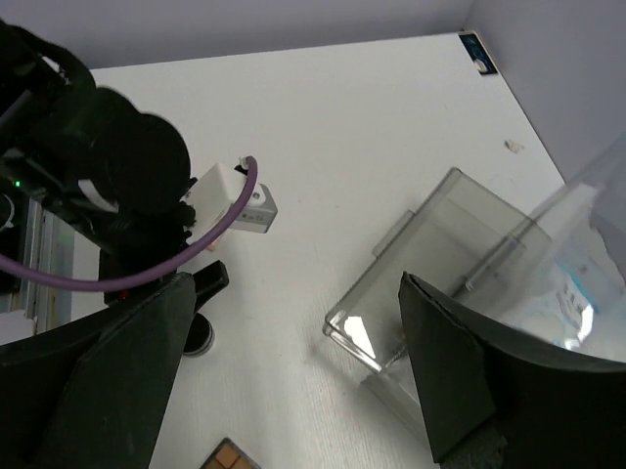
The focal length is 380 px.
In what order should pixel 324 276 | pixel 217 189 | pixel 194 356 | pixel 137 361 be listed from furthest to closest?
1. pixel 324 276
2. pixel 194 356
3. pixel 217 189
4. pixel 137 361

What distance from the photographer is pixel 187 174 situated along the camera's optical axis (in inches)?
9.32

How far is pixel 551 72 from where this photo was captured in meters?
0.57

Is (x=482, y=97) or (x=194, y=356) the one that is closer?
(x=194, y=356)

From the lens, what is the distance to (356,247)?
506 millimetres

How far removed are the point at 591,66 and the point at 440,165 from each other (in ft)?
0.75

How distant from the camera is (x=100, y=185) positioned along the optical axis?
204mm

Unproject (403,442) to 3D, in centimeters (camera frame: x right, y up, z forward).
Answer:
(9.7, -21.7, 40.9)

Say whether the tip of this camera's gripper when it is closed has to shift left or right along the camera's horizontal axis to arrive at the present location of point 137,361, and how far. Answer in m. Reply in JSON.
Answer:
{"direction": "left", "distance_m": 0.041}

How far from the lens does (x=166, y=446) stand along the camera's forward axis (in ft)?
1.29

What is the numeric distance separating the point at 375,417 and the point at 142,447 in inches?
14.15

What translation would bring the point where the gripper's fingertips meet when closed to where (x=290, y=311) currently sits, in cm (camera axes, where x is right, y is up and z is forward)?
(-2.2, -6.9, 31.4)

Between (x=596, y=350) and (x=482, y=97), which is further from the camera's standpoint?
(x=482, y=97)

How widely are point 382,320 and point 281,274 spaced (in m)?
0.14

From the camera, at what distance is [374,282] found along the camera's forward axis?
1.596 feet

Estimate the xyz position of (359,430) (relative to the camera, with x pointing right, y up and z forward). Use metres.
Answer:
(0.050, -0.205, 0.411)

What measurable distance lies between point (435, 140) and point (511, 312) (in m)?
0.36

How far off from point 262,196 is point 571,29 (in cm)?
52.5

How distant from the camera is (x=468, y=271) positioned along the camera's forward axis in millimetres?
502

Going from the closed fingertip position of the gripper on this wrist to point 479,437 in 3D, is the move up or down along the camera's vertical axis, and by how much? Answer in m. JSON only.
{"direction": "down", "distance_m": 0.026}

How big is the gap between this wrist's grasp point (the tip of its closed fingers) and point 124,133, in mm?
129

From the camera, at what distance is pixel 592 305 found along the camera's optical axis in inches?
12.86

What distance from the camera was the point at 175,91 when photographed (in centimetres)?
60.7

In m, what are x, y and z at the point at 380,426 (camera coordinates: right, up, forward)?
(0.073, -0.203, 0.414)

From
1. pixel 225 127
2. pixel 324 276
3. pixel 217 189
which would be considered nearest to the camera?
pixel 217 189

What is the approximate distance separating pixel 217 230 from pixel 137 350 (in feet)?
0.54

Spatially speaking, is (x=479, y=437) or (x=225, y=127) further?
(x=225, y=127)
